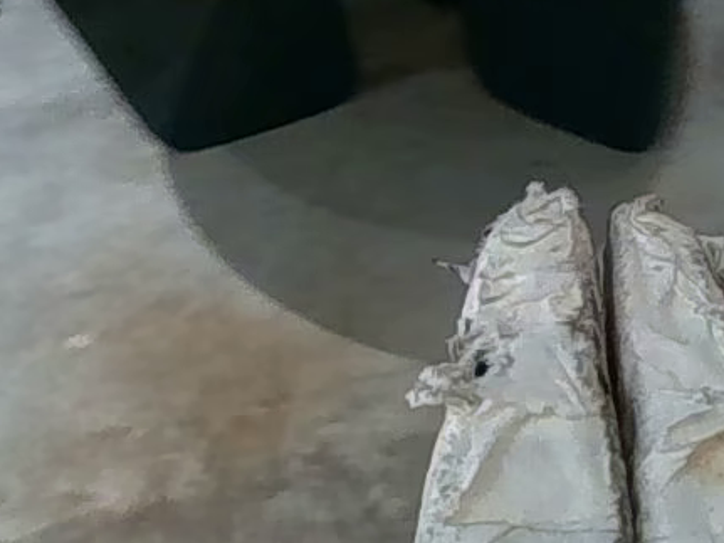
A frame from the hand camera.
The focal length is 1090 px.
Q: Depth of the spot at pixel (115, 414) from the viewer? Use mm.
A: About 1035 millimetres.
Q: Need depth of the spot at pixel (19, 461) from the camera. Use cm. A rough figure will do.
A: It's 103 centimetres away.
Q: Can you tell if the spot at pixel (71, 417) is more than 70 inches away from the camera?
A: no
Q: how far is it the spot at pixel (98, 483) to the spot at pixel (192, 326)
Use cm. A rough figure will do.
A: That's roughly 18 centimetres.
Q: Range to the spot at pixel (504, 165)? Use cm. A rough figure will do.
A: About 114 centimetres from the camera.
